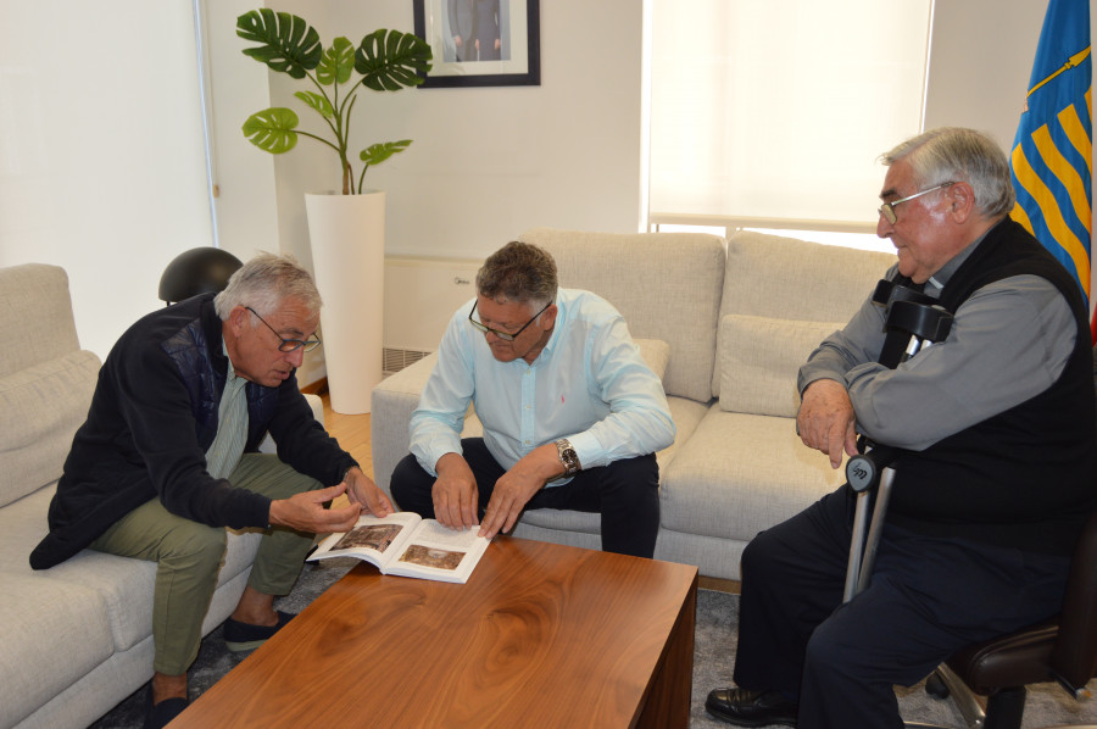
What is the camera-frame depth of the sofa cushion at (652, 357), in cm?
277.1
